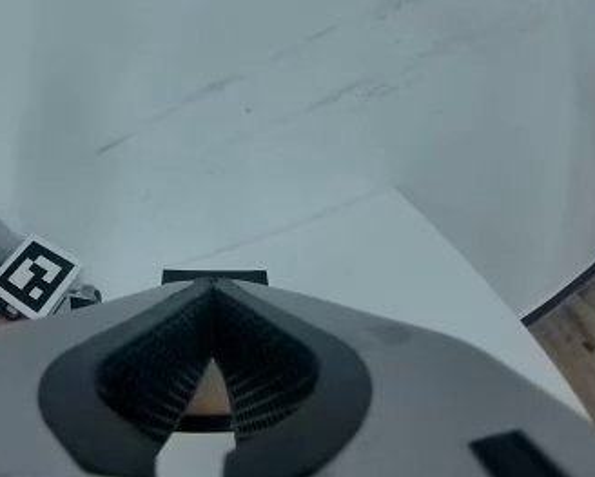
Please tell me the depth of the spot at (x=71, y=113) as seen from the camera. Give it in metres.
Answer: 0.385
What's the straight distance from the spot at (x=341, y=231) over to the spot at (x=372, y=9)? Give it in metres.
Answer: 0.399
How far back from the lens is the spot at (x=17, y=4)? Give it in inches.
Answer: 8.8
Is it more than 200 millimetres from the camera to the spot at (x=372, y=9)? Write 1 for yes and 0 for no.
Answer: 1
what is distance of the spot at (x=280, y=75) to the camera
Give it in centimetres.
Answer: 41.8
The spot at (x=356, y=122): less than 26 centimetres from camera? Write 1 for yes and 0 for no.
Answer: 0
